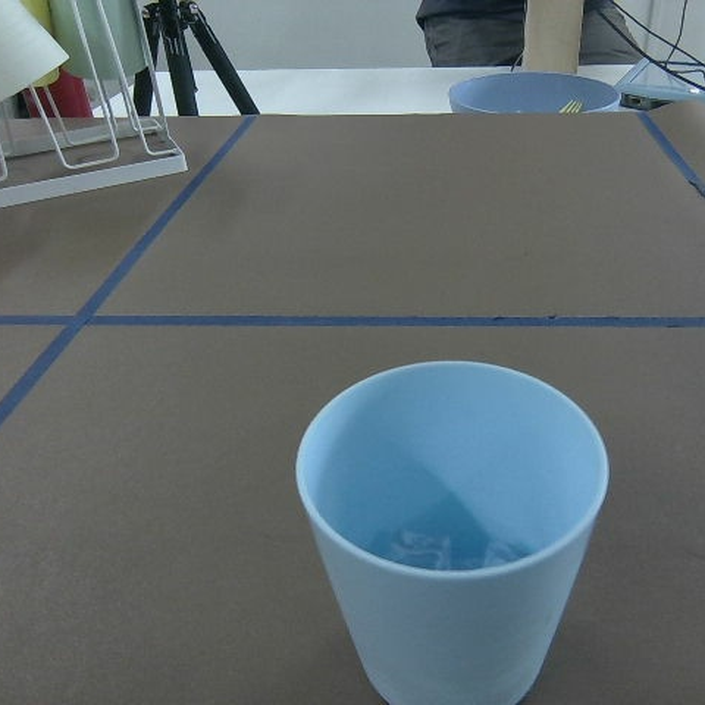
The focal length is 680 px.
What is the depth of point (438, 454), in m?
0.210
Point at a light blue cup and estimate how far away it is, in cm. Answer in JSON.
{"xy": [453, 478], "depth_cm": 21.5}
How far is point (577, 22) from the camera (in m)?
1.192
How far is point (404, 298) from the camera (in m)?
0.401
